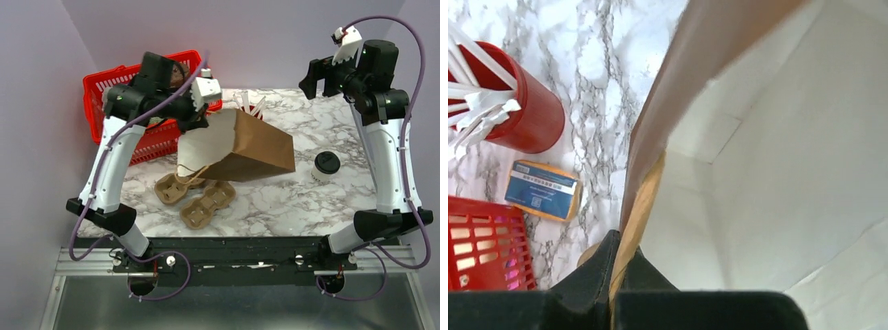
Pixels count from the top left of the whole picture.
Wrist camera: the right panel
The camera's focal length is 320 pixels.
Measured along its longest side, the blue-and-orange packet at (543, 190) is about 11cm.
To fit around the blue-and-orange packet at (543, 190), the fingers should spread 8cm.
